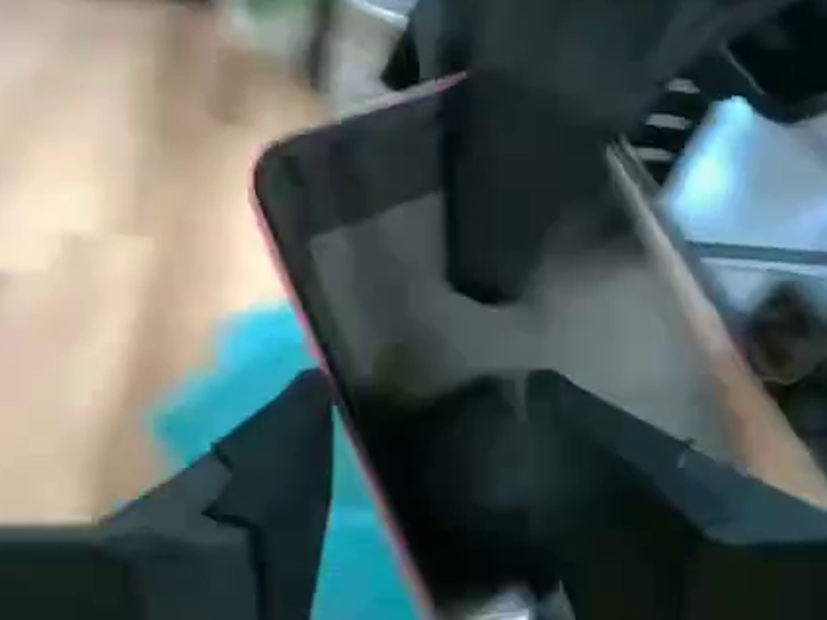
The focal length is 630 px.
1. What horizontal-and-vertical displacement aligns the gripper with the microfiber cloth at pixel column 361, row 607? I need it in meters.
left: 0.016m, down: 0.112m
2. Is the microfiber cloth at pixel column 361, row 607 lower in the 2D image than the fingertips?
yes
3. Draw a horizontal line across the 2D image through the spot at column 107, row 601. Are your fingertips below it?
no
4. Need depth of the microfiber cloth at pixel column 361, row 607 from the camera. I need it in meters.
around 0.207m
